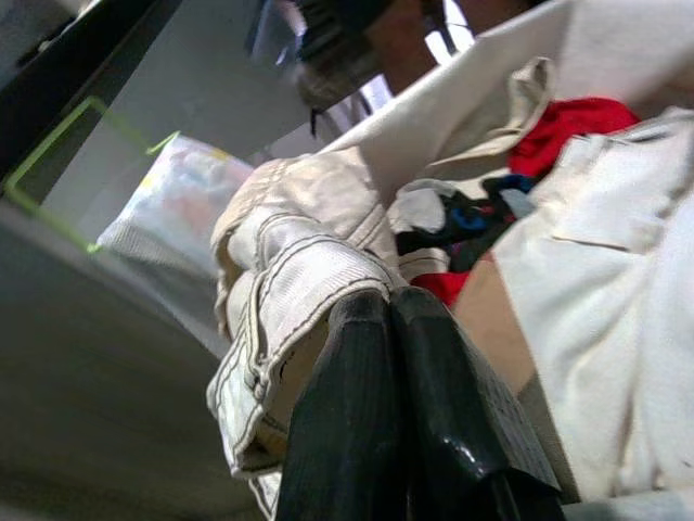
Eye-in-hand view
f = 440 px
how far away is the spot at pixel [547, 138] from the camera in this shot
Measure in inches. 14.1
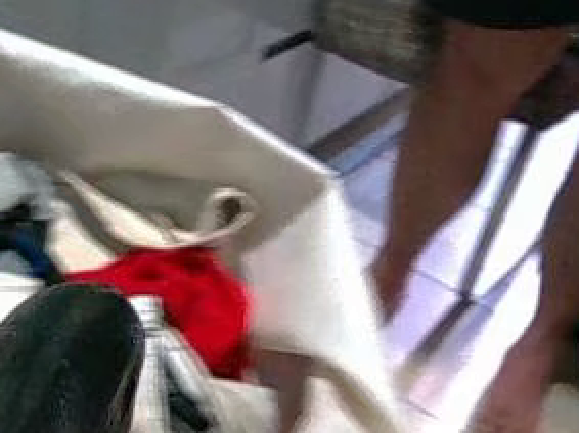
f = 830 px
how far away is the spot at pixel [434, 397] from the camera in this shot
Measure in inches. 43.5
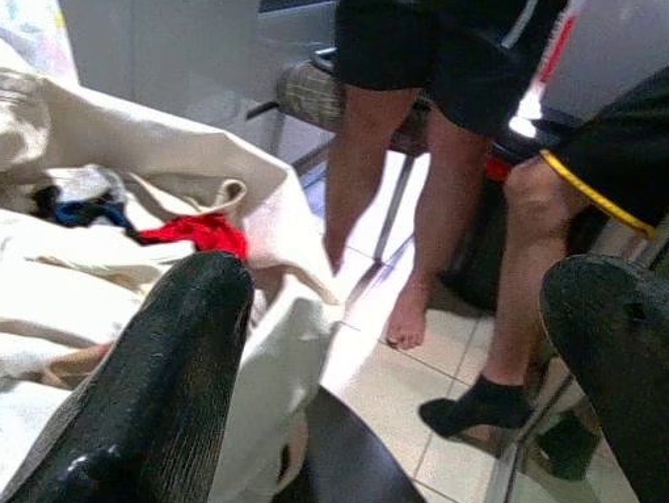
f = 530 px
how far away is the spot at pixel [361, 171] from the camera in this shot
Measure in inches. 43.9
